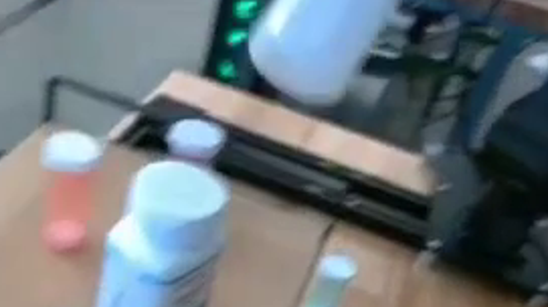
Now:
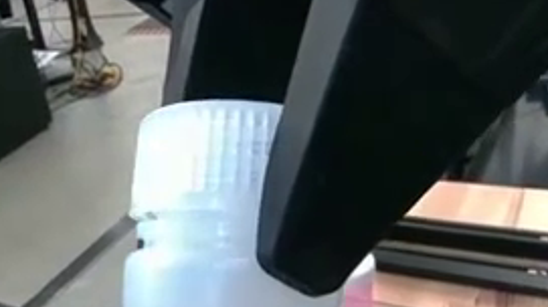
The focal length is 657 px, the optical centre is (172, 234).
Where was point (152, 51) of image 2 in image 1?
out of view
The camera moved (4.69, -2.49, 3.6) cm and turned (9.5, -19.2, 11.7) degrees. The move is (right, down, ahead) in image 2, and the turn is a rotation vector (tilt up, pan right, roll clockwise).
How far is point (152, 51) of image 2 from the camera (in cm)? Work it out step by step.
Match in image 1: out of view, so can't triangulate
Depth ≈ 458.3 cm
